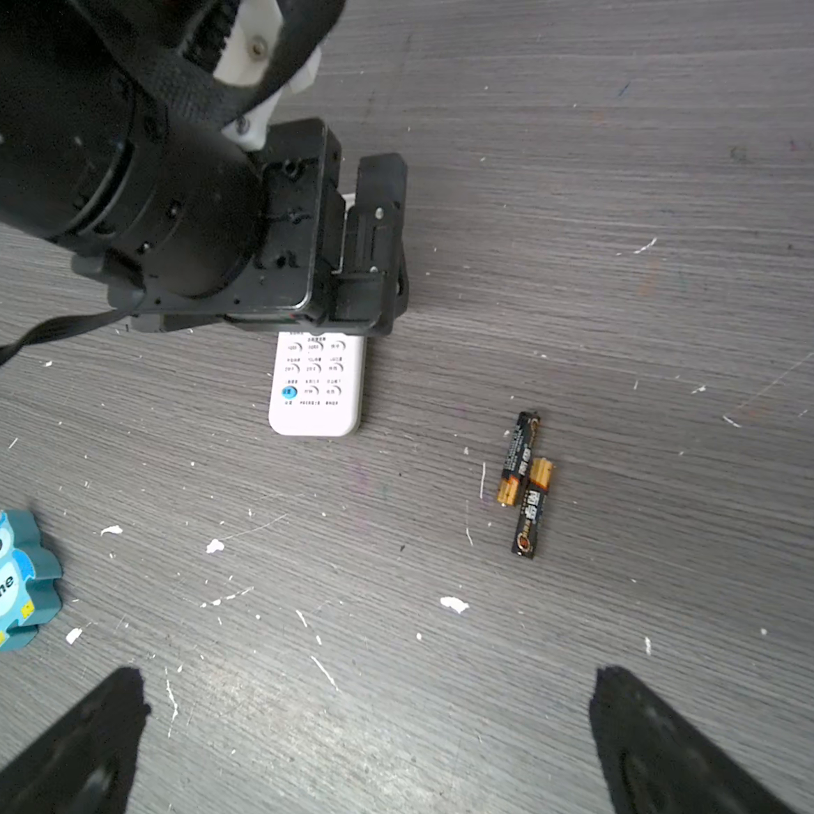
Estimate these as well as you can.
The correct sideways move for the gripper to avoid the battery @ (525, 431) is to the left.
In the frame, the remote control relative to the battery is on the left.
